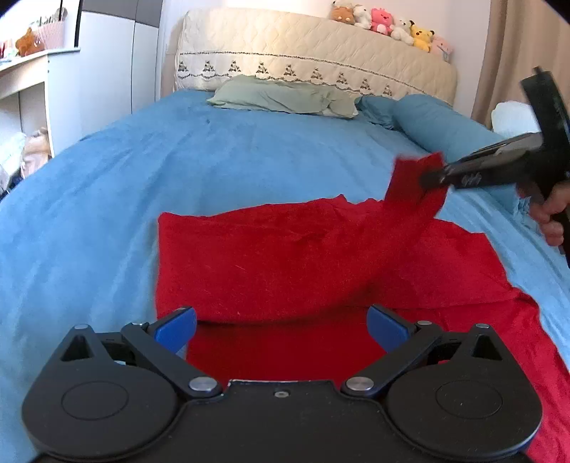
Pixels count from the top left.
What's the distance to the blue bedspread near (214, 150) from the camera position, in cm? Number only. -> 51.1
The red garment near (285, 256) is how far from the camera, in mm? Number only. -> 272
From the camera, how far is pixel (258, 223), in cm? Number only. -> 31.5
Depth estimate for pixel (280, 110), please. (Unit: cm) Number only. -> 98.5
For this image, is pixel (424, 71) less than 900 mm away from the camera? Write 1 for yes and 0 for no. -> 0
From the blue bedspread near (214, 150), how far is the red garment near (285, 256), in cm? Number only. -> 35.1
